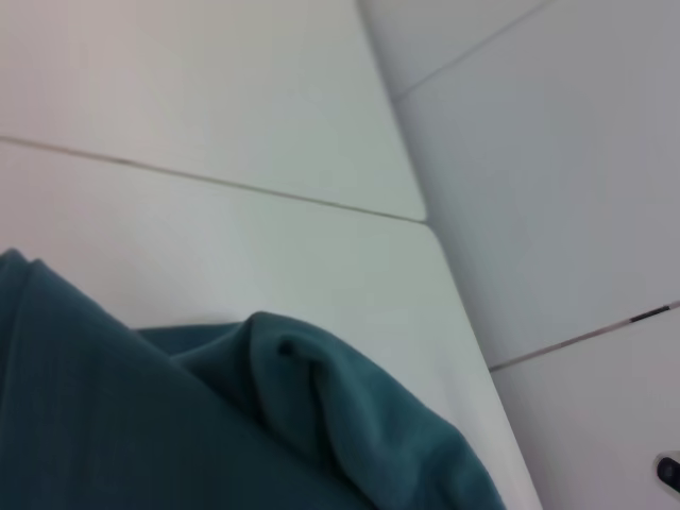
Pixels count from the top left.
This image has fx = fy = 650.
pixel (x=548, y=442) distance to camera	0.75 m
pixel (x=283, y=54) distance to camera	0.67 m
pixel (x=189, y=40) distance to camera	0.55 m
pixel (x=526, y=138) distance to camera	0.77 m
pixel (x=427, y=354) distance to camera	0.66 m
pixel (x=350, y=62) distance to camera	0.80 m
camera depth of pixel (x=614, y=269)	0.71 m
